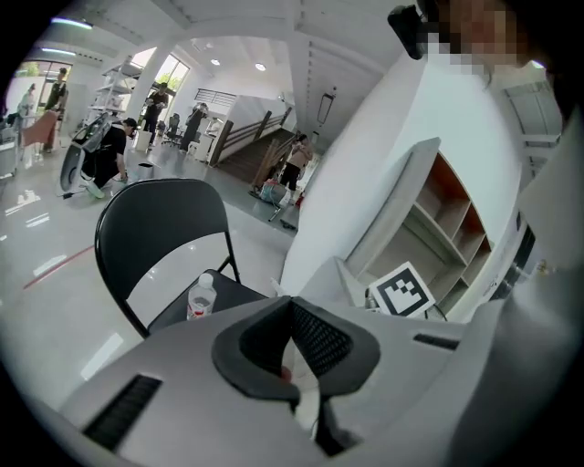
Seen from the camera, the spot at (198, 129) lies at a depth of 120.5 inches.
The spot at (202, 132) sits 121.3 inches from the camera.
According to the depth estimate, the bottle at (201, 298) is 11.3 inches from the camera.
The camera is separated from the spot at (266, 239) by 69.8 inches.
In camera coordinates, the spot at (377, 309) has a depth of 5.6 inches.
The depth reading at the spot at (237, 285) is 23.0 inches.
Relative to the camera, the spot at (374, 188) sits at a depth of 18.7 inches.
